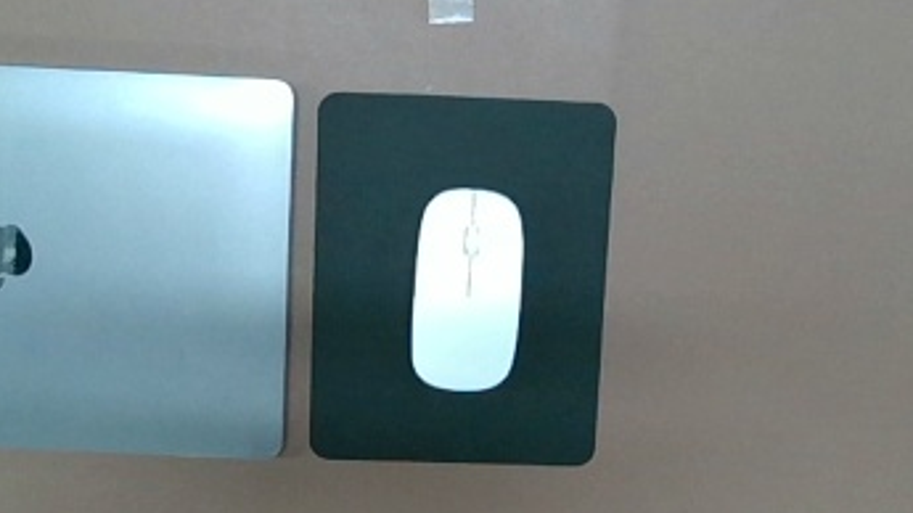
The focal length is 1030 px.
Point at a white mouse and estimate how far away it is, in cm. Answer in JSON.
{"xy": [469, 271], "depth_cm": 57.0}
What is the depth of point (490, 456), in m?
0.585
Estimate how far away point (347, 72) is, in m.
0.557
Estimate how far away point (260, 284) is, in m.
0.561
